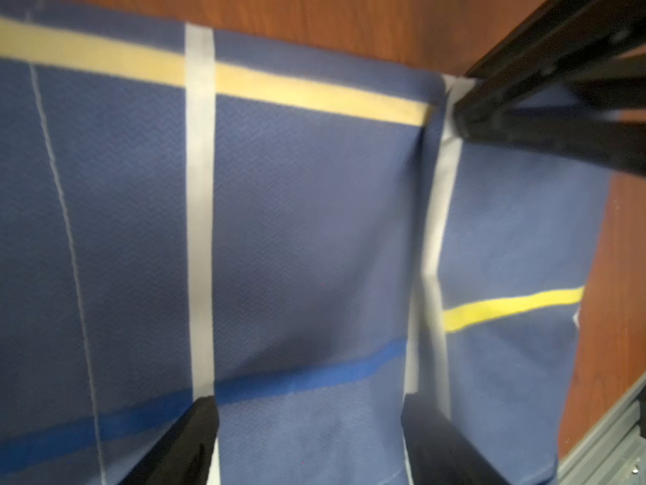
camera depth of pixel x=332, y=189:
10.9 cm
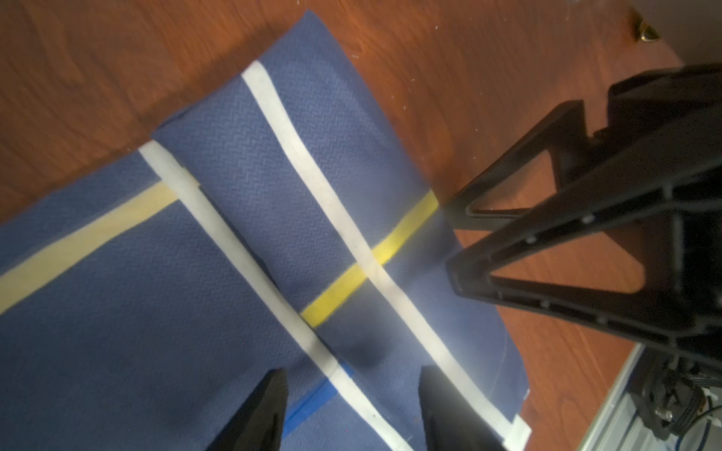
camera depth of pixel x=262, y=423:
6.9 cm
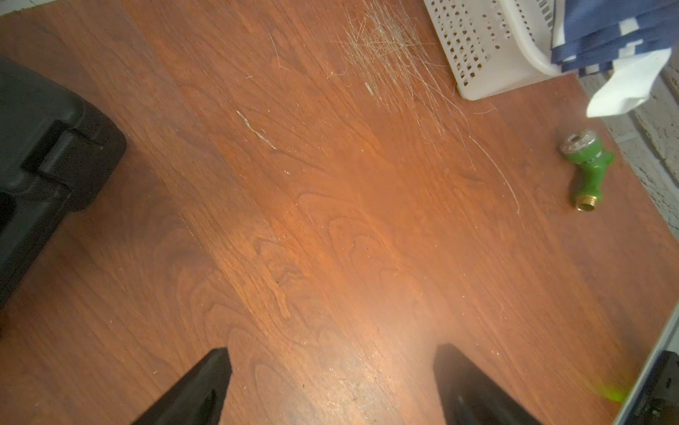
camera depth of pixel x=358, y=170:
26.7 cm
